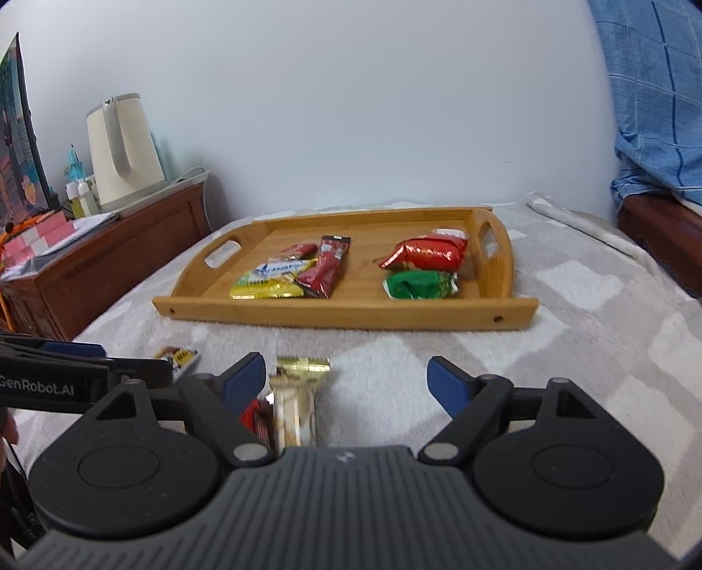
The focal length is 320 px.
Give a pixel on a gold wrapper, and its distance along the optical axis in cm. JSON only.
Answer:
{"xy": [294, 404], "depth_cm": 18.6}

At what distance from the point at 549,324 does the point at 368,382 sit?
0.514 ft

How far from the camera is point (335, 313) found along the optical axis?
0.27 m

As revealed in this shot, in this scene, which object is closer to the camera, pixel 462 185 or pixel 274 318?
pixel 274 318

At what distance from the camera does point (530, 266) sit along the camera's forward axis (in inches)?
12.49

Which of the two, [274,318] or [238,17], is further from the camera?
[238,17]

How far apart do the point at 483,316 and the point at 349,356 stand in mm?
107

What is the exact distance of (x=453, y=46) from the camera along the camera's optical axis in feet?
1.62

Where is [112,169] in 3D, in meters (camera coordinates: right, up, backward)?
(-0.469, 0.220, -0.505)

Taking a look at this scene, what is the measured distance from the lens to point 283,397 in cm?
18.9

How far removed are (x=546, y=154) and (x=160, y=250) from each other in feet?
2.71

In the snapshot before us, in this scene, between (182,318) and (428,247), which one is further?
(182,318)

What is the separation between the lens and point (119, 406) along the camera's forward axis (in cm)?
6.8

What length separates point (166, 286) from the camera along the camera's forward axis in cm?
43.6

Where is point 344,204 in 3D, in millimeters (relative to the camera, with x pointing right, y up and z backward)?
(-6, 169, -726)

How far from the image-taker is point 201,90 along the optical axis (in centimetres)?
66.8

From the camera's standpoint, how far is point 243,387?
0.11 m

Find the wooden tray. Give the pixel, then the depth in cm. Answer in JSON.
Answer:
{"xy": [351, 311], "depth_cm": 25.9}

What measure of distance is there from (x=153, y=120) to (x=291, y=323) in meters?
0.84
